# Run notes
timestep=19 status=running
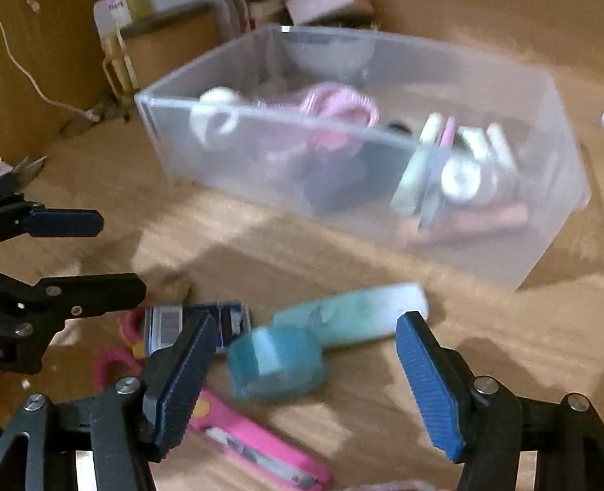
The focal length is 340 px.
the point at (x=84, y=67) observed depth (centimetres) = 36
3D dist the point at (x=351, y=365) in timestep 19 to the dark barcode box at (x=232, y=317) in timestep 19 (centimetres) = 6
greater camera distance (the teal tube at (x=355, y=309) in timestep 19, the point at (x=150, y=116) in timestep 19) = point at (x=150, y=116) in timestep 19
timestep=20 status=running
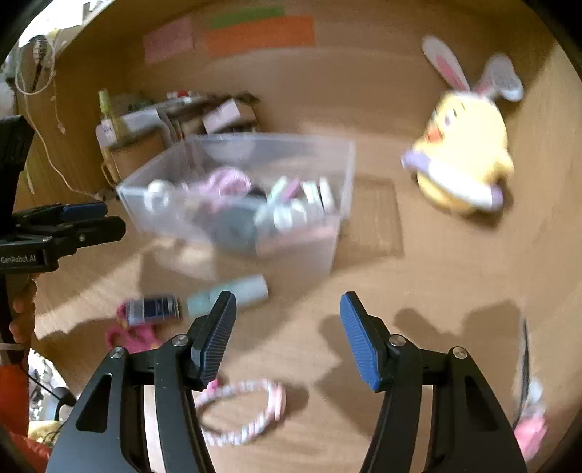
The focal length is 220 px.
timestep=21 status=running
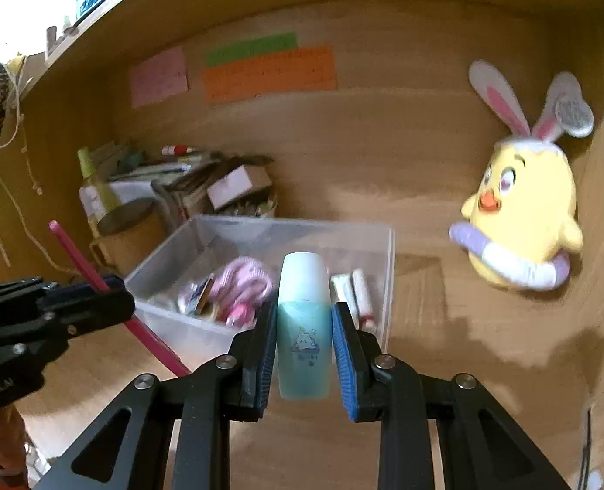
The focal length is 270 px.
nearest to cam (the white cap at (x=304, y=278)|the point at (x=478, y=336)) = white cap at (x=304, y=278)
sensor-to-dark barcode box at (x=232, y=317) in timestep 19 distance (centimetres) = 16
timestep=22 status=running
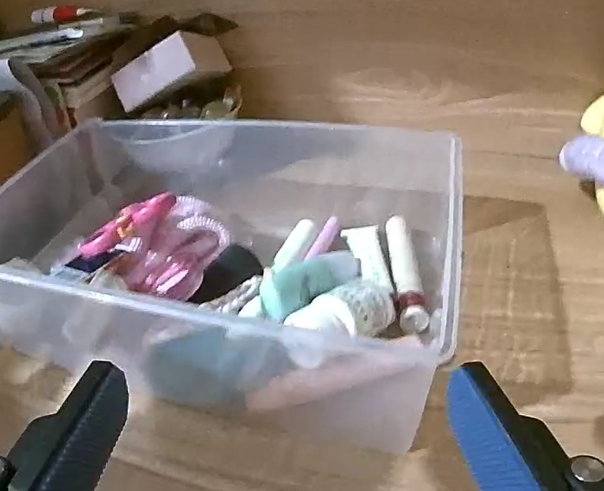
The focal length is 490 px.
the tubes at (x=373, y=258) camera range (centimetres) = 28
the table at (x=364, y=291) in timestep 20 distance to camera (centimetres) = 19
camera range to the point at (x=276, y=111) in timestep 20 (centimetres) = 37
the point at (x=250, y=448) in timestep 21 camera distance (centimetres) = 17
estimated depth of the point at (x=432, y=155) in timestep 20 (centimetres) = 23
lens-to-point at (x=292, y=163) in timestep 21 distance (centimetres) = 40
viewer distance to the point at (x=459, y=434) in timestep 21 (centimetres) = 5
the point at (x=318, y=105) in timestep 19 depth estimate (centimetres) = 25
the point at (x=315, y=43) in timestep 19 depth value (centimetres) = 27
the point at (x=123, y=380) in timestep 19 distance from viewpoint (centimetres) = 7
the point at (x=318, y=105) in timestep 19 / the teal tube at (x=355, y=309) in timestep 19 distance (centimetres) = 17
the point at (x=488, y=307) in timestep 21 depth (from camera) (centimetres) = 25
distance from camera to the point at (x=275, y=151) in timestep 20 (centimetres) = 30
